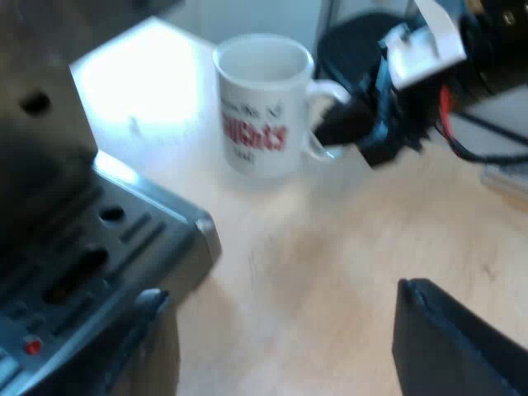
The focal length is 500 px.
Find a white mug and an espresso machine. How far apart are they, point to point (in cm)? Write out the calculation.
White mug: pixel (268, 87), depth ≈ 38.3 cm
Espresso machine: pixel (92, 234), depth ≈ 37.9 cm
Difference in the image plane ≈ 17.4 cm
Depth difference = 38.3 - 37.9 = 0.4 cm
Total distance = sqrt(difference in the image plane^2 + depth difference^2) = sqrt(17.4^2 + 0.4^2) = 17.4 cm
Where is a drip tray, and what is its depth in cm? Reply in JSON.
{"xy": [107, 247], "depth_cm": 37.3}
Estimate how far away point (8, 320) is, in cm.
32.9
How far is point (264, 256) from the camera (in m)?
0.455
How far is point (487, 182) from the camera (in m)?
0.554
